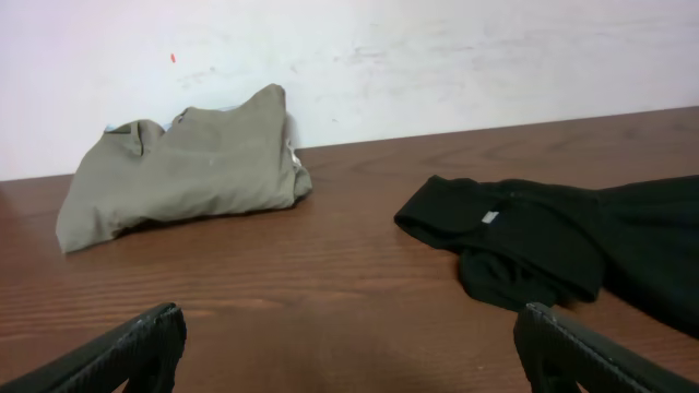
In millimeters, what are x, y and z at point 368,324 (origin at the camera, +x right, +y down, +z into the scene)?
(14, 108, 299)

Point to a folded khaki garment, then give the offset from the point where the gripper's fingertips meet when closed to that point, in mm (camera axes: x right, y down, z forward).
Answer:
(187,174), offset (-197, -62, 330)

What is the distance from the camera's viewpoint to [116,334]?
0.072m

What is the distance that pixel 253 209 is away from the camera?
1.472 feet

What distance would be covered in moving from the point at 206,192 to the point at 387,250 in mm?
223

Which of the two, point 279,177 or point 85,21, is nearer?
point 279,177

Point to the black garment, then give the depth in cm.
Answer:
(513, 240), 32.2 cm

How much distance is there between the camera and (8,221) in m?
0.490

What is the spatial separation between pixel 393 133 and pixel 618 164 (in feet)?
1.089

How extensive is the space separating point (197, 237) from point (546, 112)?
0.600 metres

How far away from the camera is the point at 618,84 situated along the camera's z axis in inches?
24.04

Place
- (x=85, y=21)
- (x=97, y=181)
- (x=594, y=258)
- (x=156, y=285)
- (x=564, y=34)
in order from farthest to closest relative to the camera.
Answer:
(x=564, y=34) > (x=85, y=21) > (x=97, y=181) > (x=156, y=285) > (x=594, y=258)

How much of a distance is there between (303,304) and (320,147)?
342 millimetres

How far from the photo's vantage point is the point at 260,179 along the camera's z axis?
42.9cm

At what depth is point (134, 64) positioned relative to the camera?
52.5 centimetres

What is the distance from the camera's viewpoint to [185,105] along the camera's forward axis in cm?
56.0

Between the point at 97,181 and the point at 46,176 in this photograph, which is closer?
the point at 97,181

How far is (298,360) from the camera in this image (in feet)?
0.903

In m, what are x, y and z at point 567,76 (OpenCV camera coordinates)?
(0.365, -0.204, 0.596)
